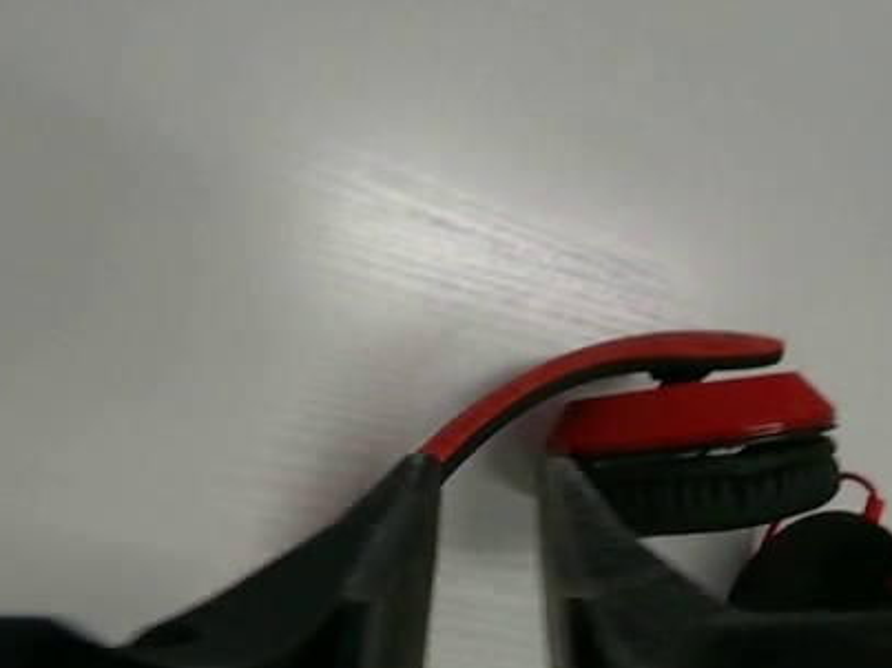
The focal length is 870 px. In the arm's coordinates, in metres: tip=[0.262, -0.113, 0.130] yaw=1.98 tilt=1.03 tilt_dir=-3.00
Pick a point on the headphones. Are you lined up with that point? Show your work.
Headphones: at (691, 454)
Spot straight below the gripper: (334, 464)
Error right in the picture ~ 0.083 m
Error up in the picture ~ 0.002 m
Picture right, in the arm's axes = (cos(yaw), sin(yaw)) = (cos(1.98), sin(1.98)) = (-0.398, 0.917)
Picture up, in the arm's axes = (-sin(yaw), cos(yaw)) = (-0.917, -0.398)
Move = error right * picture right + error up * picture up = 0.083 * (-0.398, 0.917) + 0.002 * (-0.917, -0.398) = (-0.035, 0.075) m
Goal = tip + move = (0.262, -0.113) + (-0.035, 0.075) = (0.227, -0.038) m
Length of the move = sqrt((-0.035)**2 + 0.075**2) = 0.083 m
Lined up (within 0.02 m)? 0.083 >= 0.02, so no
